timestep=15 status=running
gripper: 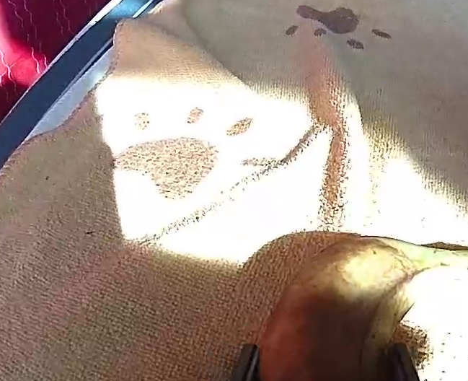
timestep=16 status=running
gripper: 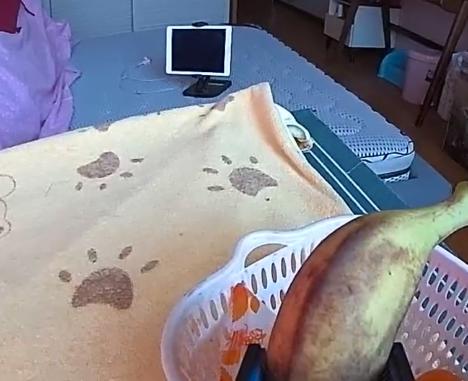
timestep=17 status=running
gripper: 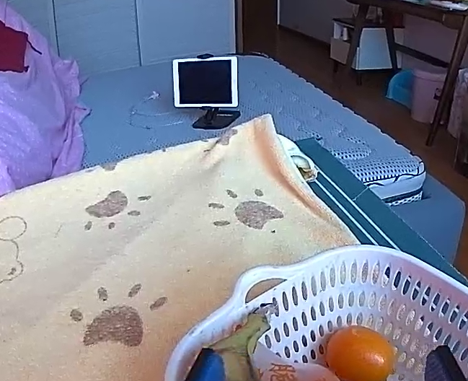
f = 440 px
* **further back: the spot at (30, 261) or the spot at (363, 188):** The spot at (363, 188)
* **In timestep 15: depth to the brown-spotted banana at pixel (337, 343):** 10.2 cm
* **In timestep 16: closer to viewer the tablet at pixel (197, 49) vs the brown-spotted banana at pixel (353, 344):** The brown-spotted banana
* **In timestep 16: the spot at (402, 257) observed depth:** 10.5 cm
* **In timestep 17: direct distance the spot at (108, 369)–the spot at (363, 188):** 32.0 cm
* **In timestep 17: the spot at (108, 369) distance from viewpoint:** 27.0 cm
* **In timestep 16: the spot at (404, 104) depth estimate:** 250.6 cm
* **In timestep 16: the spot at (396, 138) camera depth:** 122.3 cm
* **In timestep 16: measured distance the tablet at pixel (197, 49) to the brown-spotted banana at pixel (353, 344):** 143.5 cm
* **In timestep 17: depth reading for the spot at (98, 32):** 342.0 cm
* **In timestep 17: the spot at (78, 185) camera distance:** 46.3 cm
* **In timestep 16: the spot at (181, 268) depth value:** 31.3 cm
